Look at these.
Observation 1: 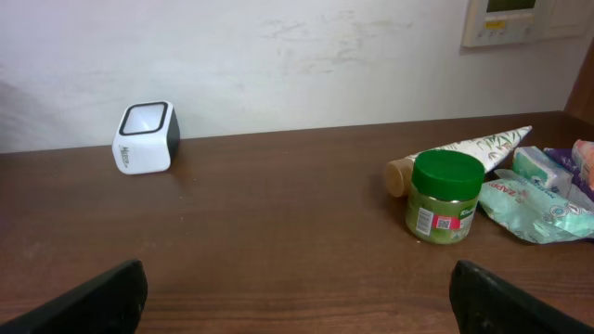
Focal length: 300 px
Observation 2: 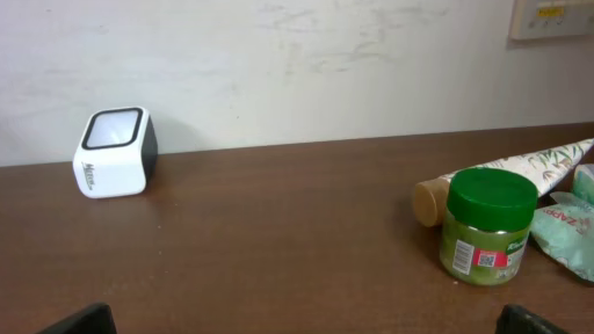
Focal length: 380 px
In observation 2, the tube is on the right.
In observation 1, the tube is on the right.
